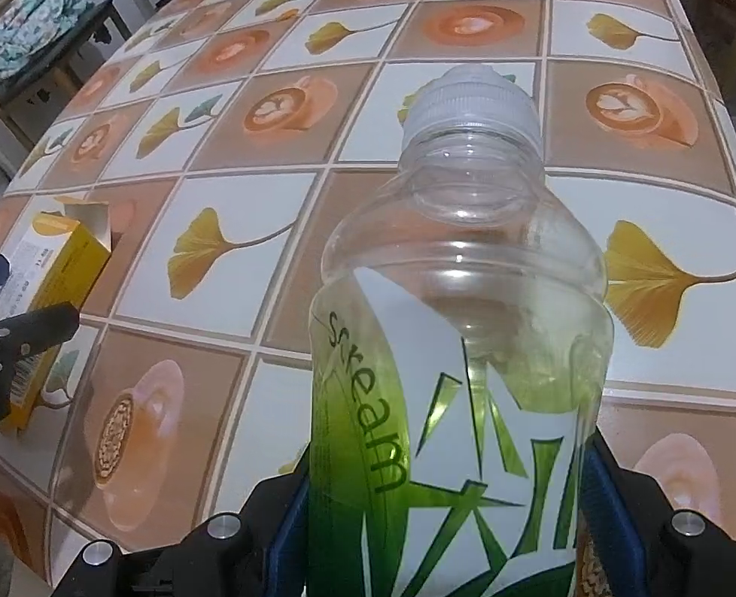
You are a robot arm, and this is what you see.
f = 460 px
What's the distance from my viewpoint to the point at (169, 492)? 15.8 centimeters.
Estimate depth: the point at (628, 74). 20.6 centimeters.
does the point at (651, 96) sit further than 30 centimeters away from the lens
Reply YES or NO. NO.
